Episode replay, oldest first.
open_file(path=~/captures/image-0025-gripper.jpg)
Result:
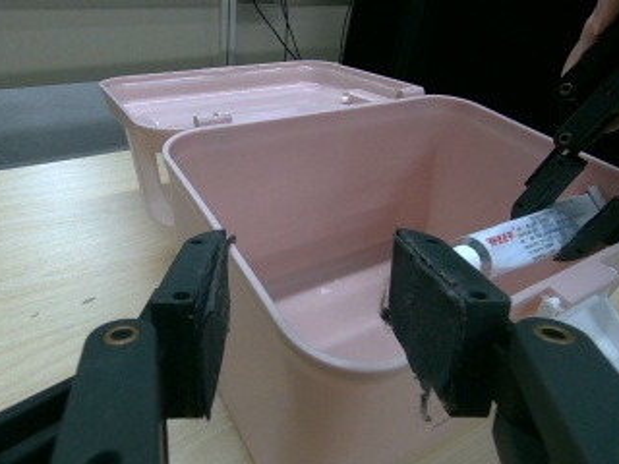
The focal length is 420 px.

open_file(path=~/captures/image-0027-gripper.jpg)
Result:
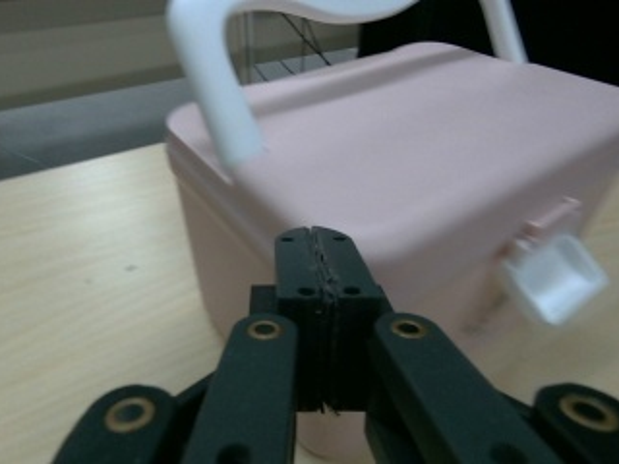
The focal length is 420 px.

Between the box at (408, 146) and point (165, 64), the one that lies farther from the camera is point (165, 64).
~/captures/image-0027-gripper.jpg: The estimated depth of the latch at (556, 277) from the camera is 197 millimeters.
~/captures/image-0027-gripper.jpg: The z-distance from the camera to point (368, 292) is 80 millimeters.
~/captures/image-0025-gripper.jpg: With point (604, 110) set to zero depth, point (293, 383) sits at -67 millimeters.
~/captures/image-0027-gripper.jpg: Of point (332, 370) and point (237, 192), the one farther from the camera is point (237, 192).
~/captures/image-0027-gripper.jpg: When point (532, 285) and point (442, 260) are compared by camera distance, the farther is point (532, 285).
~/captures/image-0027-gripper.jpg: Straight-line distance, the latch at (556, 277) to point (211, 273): 171 millimeters.
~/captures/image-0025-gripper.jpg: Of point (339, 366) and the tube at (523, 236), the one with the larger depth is the tube at (523, 236).
